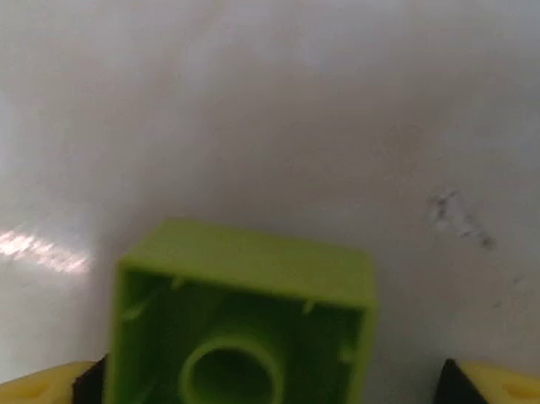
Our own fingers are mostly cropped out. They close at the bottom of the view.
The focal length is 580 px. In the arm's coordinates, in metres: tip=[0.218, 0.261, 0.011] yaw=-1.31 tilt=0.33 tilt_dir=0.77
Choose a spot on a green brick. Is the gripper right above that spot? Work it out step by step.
Green brick: pixel (244, 328)
Going straight down, the gripper lands at: (276, 390)
Gap right in the picture ≈ -0.003 m
Gap up in the picture ≈ 0.017 m
Picture right, in the arm's axes = (cos(yaw), sin(yaw)) = (cos(-1.31), sin(-1.31)) = (0.258, -0.966)
Picture up, in the arm's axes = (-sin(yaw), cos(yaw)) = (0.966, 0.258)
Move = gap right · picture right + gap up · picture up = -0.003 · (0.258, -0.966) + 0.017 · (0.966, 0.258) = (0.016, 0.007) m
Target = tip + move = (0.218, 0.261) + (0.016, 0.007) = (0.234, 0.268) m
Distance to move = √(0.016² + 0.007²) = 0.017 m
Lined up (within 0.02 m)? 0.017 < 0.02, so yes
